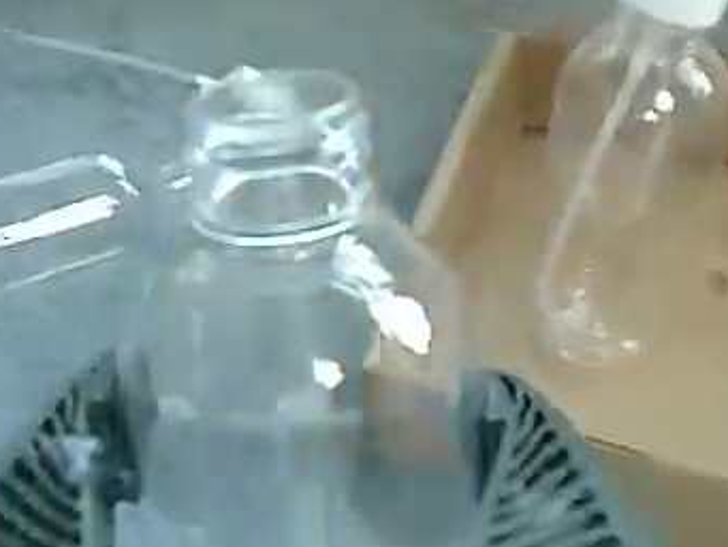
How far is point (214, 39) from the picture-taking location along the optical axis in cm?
39.3

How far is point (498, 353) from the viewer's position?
0.279 meters

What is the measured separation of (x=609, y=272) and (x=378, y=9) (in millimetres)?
179

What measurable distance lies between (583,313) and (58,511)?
0.214m

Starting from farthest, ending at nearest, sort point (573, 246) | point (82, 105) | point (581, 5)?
point (581, 5) → point (82, 105) → point (573, 246)

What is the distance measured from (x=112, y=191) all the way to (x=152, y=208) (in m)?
0.018

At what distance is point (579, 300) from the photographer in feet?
0.952

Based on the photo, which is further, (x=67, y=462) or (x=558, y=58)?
(x=558, y=58)

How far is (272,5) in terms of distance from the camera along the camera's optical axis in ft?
1.340

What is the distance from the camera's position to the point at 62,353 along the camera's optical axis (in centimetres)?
28.5

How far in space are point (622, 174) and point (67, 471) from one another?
16.8 cm

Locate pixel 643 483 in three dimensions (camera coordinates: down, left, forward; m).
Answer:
(0.046, -0.062, 0.219)

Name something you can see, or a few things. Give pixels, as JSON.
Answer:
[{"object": "bottle", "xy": [280, 398]}]

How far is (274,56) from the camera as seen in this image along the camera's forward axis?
383mm

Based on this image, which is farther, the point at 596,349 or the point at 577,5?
the point at 577,5

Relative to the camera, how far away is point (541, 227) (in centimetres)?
31.2

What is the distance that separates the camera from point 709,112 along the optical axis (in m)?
0.217

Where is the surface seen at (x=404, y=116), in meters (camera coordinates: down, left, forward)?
(-0.058, -0.015, 0.354)
